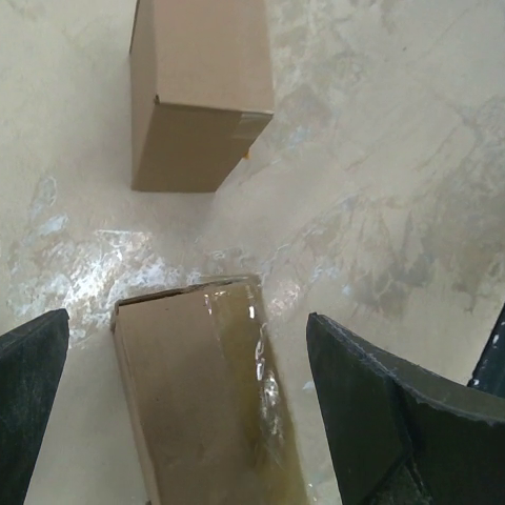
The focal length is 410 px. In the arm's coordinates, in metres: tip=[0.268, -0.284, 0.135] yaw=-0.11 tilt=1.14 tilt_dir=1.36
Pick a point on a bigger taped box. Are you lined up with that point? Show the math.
Bigger taped box: at (201, 81)
Where the gripper would land, going straight down: (179, 328)
Offset right in the image ≈ 0.008 m
Offset up in the image ≈ 0.119 m
Image right, in the arm's axes = (cos(yaw), sin(yaw)) = (cos(-0.11), sin(-0.11)) = (0.994, -0.110)
Image up, in the arm's axes = (-sin(yaw), cos(yaw)) = (0.110, 0.994)
Move = offset right * image right + offset up * image up = 0.008 * (0.994, -0.110) + 0.119 * (0.110, 0.994) = (0.021, 0.117) m
Target = tip + move = (0.268, -0.284) + (0.021, 0.117) = (0.289, -0.167) m
Distance to move = sqrt(0.021^2 + 0.117^2) = 0.119 m
Lined up (within 0.02 m)? 0.119 >= 0.02, so no
